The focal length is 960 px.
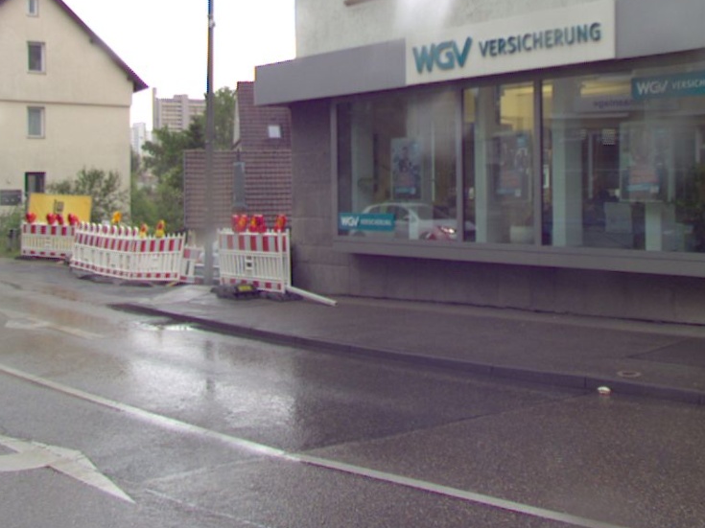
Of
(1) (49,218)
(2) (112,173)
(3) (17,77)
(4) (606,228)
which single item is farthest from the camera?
(2) (112,173)

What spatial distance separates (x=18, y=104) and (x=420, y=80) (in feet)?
109

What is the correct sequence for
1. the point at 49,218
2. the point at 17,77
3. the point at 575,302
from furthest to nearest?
1. the point at 17,77
2. the point at 49,218
3. the point at 575,302

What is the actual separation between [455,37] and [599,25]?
2.20 meters

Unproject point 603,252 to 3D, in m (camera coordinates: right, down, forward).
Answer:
(2.89, -0.14, 11.19)

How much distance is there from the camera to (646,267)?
10.8m

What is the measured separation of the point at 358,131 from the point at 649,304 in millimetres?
5559

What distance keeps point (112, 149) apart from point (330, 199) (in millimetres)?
31182

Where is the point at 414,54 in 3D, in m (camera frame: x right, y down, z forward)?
(0.84, -2.77, 12.89)

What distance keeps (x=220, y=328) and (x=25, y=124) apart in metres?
32.5

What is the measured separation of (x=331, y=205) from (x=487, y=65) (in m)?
4.32

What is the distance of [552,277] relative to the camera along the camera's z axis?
12179mm

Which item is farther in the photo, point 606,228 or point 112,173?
point 112,173

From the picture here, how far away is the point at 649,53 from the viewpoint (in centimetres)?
1036

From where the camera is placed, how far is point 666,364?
9623mm

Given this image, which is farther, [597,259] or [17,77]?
[17,77]

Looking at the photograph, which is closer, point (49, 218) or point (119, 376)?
point (49, 218)

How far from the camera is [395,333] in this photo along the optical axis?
37.6 ft

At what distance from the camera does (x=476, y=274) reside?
13136 millimetres

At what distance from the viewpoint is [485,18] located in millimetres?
12800

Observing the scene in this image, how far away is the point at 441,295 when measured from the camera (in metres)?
13.7

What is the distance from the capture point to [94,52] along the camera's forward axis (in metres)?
43.5

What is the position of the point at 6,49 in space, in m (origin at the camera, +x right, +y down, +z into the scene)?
(-15.36, -9.25, 41.22)
